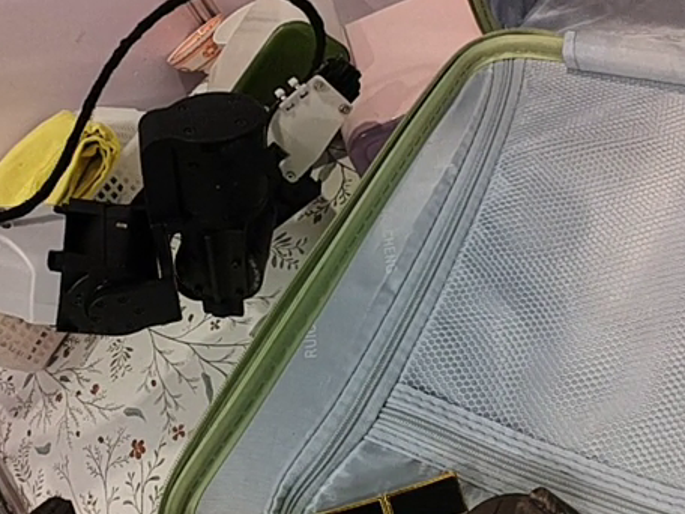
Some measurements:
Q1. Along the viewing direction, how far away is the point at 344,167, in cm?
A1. 50.6 centimetres

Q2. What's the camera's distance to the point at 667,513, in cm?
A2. 19.9 centimetres

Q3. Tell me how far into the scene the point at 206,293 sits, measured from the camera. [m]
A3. 0.310 metres

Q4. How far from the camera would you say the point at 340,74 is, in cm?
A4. 34.3 centimetres

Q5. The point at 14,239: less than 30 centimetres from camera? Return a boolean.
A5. true

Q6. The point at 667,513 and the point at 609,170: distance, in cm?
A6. 19.7 centimetres

